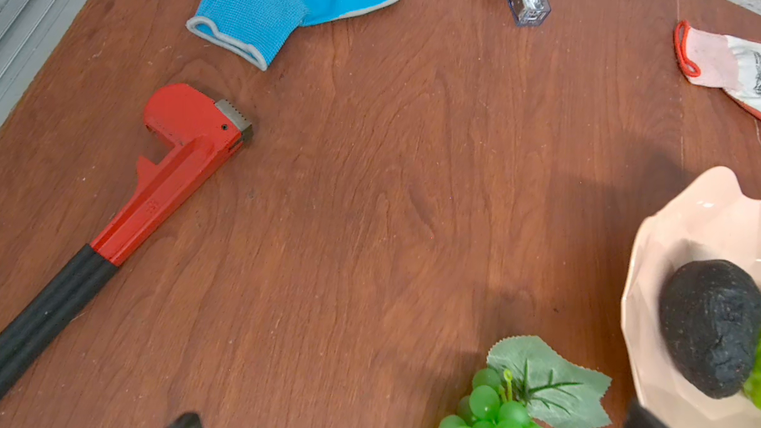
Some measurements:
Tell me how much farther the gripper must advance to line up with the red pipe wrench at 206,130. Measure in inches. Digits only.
8.0
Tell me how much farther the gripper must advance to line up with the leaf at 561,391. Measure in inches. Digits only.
4.6
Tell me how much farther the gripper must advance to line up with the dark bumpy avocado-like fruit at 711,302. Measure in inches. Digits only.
6.6
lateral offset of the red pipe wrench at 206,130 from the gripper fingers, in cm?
left: 14.0
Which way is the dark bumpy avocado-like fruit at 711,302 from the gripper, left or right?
right
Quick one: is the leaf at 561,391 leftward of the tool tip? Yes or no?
No
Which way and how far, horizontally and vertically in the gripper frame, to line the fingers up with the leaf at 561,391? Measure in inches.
right: 3.5, then down: 5.5
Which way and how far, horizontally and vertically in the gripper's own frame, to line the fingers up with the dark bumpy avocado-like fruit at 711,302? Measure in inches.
right: 8.2, then down: 4.6
